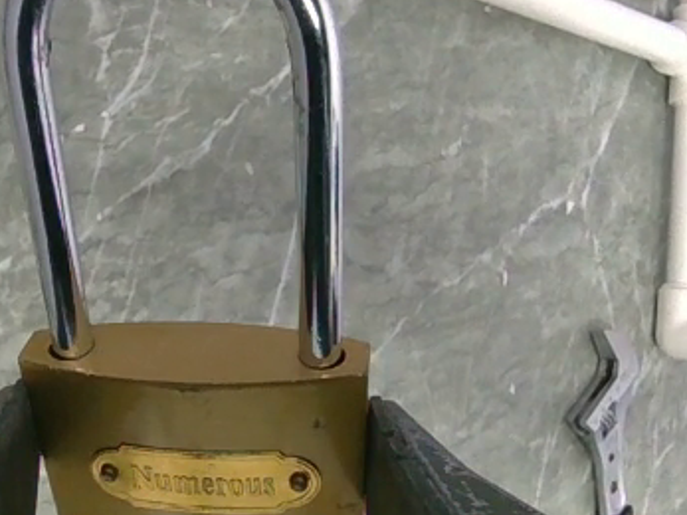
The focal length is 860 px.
Need the farther of the surface at (440,46) and the surface at (650,337) from the camera.
[1] the surface at (650,337)
[2] the surface at (440,46)
=> [1]
Depth estimate for the surface at (14,230), please.
[1] 156 millimetres
[2] 328 millimetres
=> [2]
Is the camera more than 270 millimetres away from the surface at (594,284)?
[1] Yes
[2] No
=> [1]
